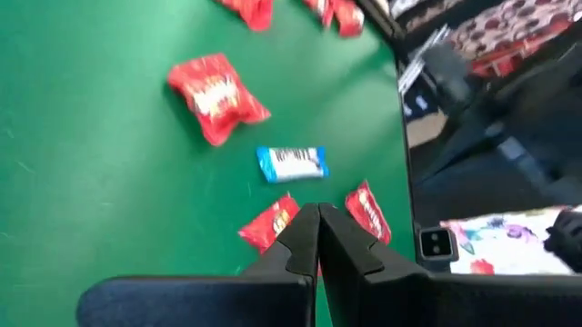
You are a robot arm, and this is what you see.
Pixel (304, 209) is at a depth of 100 millimeters.
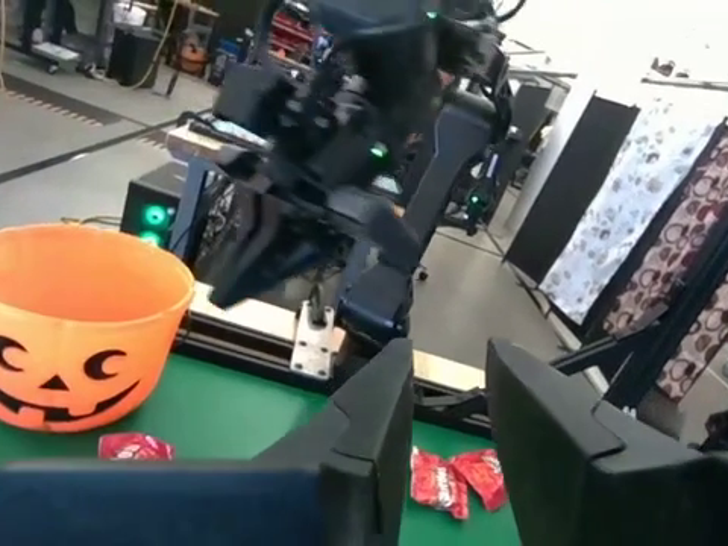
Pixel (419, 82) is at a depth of 304 millimeters.
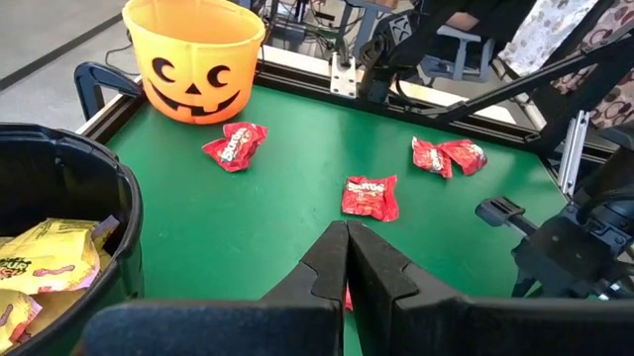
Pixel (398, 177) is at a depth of 493 millimeters.
